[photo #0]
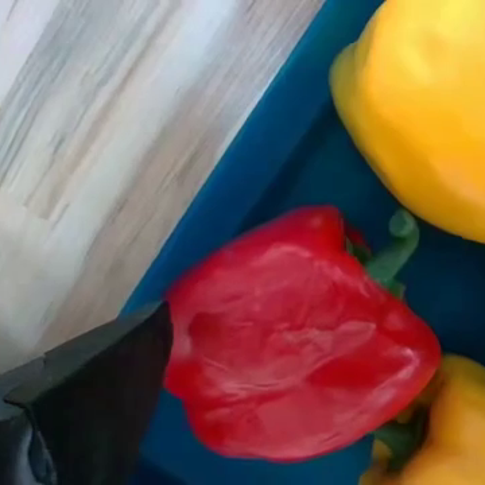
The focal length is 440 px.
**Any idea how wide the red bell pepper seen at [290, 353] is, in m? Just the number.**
0.067

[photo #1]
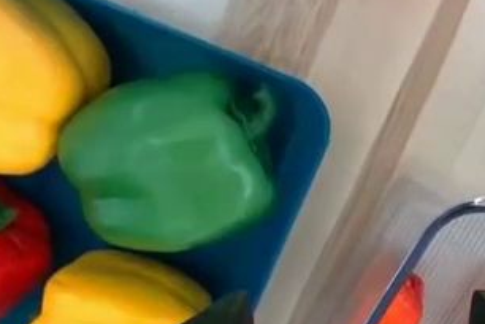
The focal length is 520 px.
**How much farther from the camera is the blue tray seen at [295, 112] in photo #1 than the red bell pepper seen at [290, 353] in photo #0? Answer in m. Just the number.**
0.099

